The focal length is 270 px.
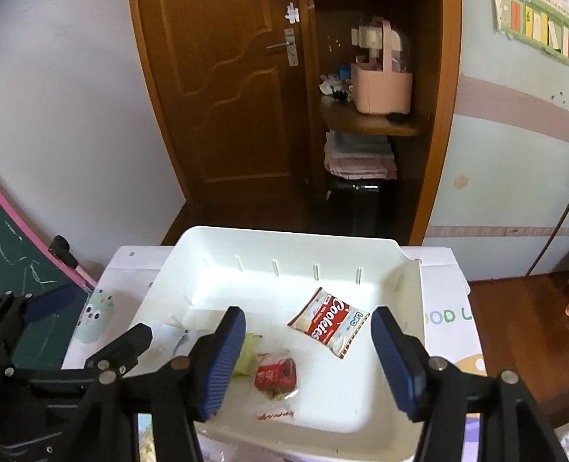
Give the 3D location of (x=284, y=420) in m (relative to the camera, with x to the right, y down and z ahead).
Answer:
(-0.004, 0.208, 0.236)

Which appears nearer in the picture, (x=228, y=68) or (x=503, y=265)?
(x=503, y=265)

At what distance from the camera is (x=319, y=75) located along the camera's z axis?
1.073 m

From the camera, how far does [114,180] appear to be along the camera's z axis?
1038 millimetres

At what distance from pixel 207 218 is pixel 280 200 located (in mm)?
474

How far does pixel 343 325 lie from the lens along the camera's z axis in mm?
303

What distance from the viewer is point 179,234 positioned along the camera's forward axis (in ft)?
4.967

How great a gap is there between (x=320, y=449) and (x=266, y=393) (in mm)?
90

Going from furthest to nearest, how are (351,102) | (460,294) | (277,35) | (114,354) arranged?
1. (277,35)
2. (351,102)
3. (460,294)
4. (114,354)

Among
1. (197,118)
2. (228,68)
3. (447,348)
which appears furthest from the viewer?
(197,118)

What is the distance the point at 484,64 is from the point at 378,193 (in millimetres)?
676

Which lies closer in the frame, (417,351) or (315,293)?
(417,351)

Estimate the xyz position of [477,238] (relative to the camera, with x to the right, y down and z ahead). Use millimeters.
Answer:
(759, 23, 836)

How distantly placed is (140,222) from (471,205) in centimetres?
149.0

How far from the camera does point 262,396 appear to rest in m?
0.259

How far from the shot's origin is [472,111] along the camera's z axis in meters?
0.529

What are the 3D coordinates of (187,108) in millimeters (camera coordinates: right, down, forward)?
(-545, -675, 1276)

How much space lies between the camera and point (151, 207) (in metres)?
1.326

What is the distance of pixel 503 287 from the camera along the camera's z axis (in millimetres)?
960

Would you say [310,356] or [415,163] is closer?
[310,356]

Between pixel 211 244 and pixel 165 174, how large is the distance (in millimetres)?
1281

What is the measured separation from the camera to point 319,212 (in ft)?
4.983

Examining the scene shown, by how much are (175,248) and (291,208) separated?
1253 millimetres
